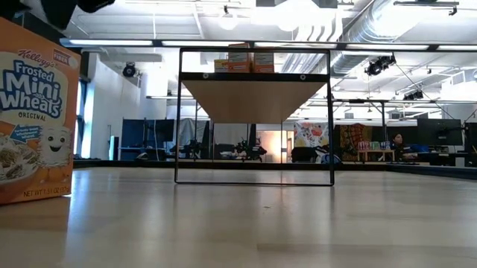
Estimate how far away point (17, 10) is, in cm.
23.4
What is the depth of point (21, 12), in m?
0.238
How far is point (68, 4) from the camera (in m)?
0.188
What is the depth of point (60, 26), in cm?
18.4
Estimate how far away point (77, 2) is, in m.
0.276
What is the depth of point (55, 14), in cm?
18.0
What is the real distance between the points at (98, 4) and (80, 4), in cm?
1.8
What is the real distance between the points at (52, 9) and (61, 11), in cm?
0.6
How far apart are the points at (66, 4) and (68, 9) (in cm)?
0.4
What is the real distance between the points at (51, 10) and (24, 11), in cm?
10.4
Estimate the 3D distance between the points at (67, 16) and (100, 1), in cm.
10.9
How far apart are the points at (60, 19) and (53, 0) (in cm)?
1.3
